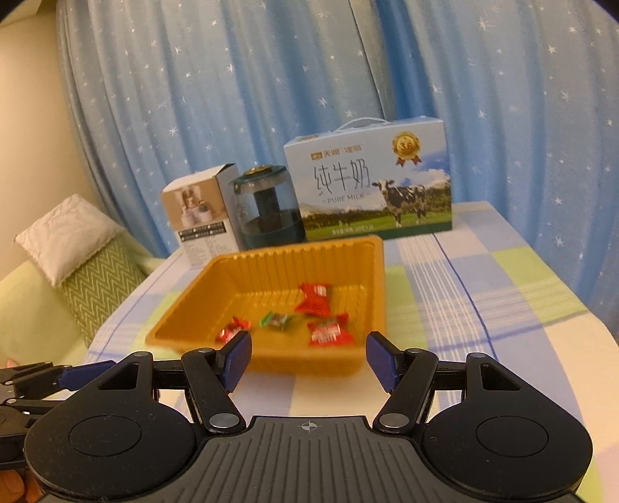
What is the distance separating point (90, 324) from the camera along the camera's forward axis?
929mm

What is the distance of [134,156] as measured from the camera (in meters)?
1.025

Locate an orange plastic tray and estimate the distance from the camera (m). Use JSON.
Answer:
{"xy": [185, 309], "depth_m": 0.365}

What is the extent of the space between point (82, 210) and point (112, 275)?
0.356 metres

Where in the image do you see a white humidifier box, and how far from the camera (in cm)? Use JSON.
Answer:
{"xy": [201, 216], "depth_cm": 53.4}

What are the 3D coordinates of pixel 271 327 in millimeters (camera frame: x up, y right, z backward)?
(-78, -50, -374)

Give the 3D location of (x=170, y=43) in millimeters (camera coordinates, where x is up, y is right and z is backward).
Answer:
(749, -460, -663)

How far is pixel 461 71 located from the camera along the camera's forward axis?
456mm

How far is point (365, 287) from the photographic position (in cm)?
40.3

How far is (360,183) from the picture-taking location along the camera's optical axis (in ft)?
1.531

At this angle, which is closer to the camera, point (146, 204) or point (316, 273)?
point (316, 273)

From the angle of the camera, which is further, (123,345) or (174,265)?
(174,265)

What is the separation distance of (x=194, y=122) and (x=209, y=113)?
0.083 metres

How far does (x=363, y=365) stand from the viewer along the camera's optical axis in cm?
29.5

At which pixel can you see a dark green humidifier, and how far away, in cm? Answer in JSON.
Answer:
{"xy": [267, 204], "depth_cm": 51.7}

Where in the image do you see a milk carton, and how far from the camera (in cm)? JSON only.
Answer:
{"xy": [371, 181], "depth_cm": 46.1}

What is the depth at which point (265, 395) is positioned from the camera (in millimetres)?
289

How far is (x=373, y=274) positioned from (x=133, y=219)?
135.3 cm

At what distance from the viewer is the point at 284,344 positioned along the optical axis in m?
0.344

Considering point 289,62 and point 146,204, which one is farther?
point 146,204

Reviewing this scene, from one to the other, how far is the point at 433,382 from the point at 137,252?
144.6 centimetres
